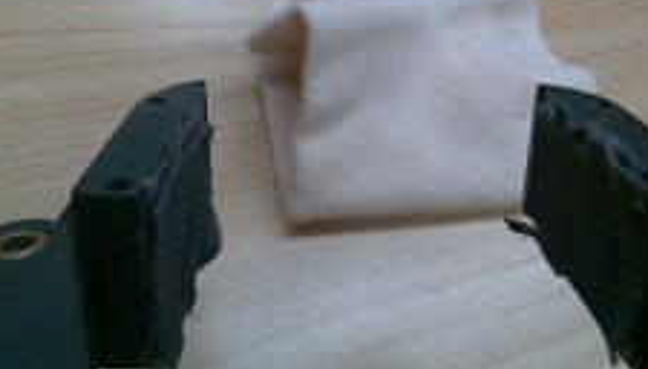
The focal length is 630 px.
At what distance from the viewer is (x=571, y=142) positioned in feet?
0.294

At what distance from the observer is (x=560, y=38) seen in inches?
7.81

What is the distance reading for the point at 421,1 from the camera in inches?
6.23

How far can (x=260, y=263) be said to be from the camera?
0.141m

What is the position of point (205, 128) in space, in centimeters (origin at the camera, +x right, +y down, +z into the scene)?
(-1.9, -0.9, 9.8)

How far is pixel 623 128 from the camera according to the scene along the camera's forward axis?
86mm

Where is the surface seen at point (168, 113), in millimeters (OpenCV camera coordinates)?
(-23, -10, 90)

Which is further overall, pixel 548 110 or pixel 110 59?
pixel 110 59

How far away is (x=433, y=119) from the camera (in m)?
0.152

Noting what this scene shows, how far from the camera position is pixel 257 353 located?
5.18 inches

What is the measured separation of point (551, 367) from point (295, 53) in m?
0.092

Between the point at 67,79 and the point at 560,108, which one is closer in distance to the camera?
the point at 560,108

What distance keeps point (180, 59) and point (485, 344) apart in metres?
0.103

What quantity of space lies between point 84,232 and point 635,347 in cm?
6.7

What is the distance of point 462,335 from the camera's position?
0.143 metres

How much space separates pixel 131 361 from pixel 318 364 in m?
0.062

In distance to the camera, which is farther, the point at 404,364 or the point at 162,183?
the point at 404,364

